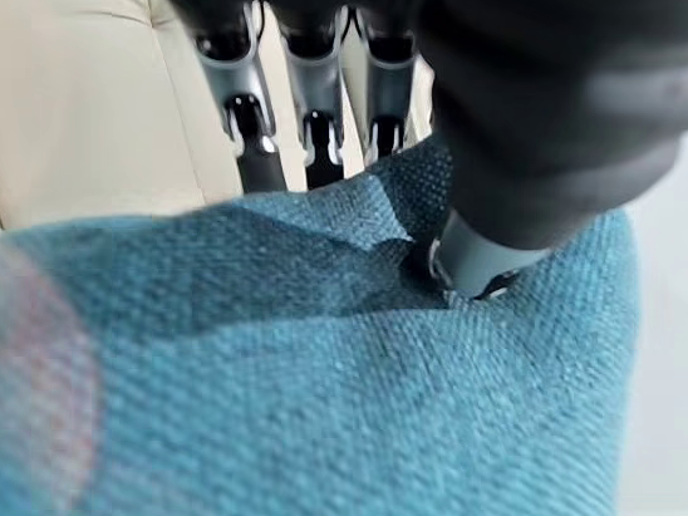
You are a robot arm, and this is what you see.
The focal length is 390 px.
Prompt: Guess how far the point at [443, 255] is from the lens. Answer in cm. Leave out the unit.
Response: 9.0

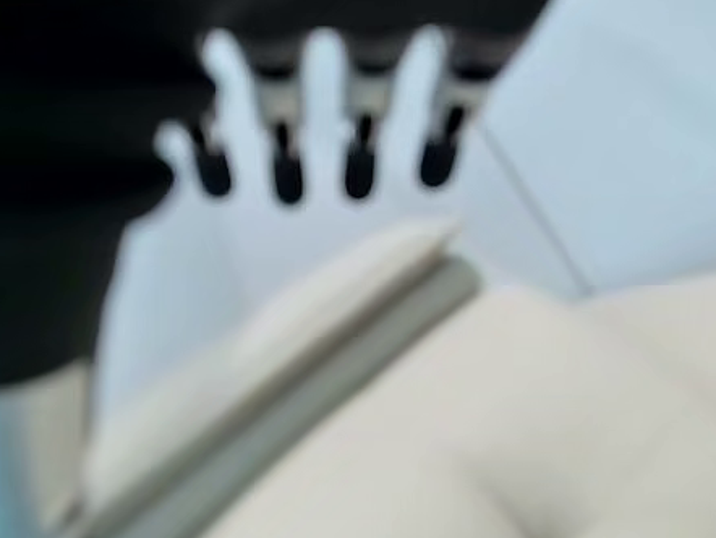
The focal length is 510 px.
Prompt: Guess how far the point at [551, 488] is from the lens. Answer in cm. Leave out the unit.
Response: 52.3

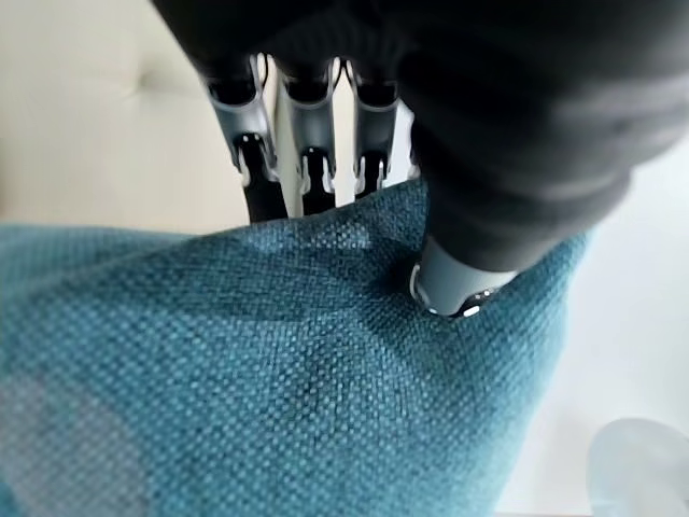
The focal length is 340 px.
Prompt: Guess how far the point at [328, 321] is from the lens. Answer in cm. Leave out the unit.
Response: 9.0

